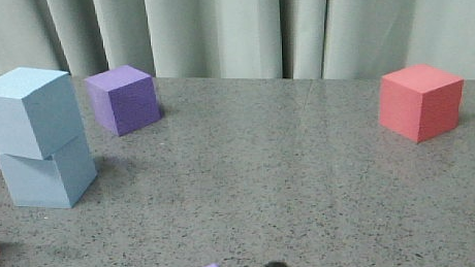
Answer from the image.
Would shoving the purple cube at (123,99) rightward bring it closer to the middle of the picture?
Yes.
Which side of the image has the purple cube at (123,99) in it, left or right?
Left.
